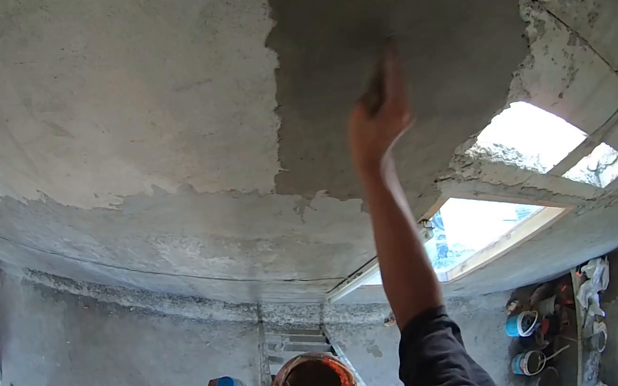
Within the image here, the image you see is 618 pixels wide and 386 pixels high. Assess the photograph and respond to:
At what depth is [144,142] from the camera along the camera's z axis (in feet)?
1.729

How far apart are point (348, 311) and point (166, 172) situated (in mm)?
2289

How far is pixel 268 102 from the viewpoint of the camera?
466 millimetres

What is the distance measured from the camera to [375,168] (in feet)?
1.160

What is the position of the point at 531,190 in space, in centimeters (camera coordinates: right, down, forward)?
(71.7, -2.0, 73.2)

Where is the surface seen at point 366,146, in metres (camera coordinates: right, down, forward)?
(0.069, -0.056, 0.343)

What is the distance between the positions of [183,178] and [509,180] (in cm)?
88.3

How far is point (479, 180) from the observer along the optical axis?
2.307 ft

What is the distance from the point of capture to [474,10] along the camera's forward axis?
28.5 centimetres

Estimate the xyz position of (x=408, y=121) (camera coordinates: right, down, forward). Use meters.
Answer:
(0.115, -0.082, 0.312)

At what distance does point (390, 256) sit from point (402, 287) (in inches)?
1.86

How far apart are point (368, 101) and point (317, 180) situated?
384mm

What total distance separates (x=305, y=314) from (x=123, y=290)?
65.56 inches

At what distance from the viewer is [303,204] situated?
2.592 feet

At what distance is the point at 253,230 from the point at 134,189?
1.365 ft

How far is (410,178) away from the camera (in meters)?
0.685

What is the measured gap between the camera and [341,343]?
2265 mm

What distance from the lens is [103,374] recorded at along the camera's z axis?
1669 mm
